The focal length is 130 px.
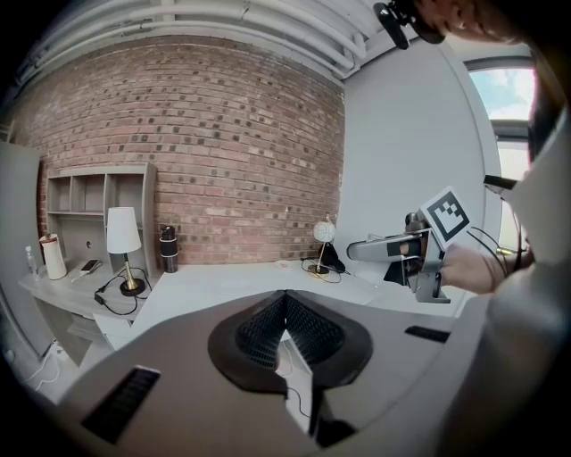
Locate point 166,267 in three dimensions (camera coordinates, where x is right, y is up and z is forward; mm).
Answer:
(-642, -224, 583)

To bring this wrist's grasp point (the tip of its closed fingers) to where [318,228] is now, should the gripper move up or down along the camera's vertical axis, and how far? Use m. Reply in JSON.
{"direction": "up", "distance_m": 0.039}

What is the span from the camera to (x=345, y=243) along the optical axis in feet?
3.697

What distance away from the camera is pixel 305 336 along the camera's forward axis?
0.258 feet

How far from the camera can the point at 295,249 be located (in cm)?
106.0

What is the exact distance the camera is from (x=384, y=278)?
213 millimetres

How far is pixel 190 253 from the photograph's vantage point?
28.93 inches

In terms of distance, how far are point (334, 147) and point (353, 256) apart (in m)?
1.202

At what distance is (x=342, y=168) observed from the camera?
1141 millimetres

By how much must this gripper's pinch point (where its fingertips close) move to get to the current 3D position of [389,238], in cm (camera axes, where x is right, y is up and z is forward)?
(14.0, 3.6, 5.1)

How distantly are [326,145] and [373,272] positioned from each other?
3.794 ft

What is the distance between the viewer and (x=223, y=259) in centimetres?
83.2

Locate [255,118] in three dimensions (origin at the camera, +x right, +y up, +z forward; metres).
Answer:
(-0.190, 0.725, 0.752)

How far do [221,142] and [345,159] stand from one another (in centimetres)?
105.1

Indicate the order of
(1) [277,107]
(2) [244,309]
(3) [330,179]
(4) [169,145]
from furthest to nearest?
(3) [330,179]
(1) [277,107]
(4) [169,145]
(2) [244,309]

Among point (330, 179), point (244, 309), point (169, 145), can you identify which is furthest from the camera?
point (330, 179)

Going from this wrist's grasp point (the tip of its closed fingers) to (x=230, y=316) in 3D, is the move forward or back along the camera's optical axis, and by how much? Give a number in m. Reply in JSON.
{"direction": "back", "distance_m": 0.042}

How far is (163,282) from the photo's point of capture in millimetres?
508

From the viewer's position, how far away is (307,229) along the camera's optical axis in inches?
42.48

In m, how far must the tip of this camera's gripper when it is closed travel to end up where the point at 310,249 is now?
1.048

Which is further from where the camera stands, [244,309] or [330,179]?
[330,179]

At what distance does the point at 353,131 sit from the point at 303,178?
0.720 m

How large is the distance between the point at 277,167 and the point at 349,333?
95.2cm

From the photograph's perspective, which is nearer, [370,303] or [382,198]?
[370,303]

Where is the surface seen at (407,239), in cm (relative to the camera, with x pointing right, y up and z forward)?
(16.8, -1.8, 14.6)

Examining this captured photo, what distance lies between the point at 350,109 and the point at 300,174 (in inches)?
37.64

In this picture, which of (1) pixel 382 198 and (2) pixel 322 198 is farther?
(2) pixel 322 198
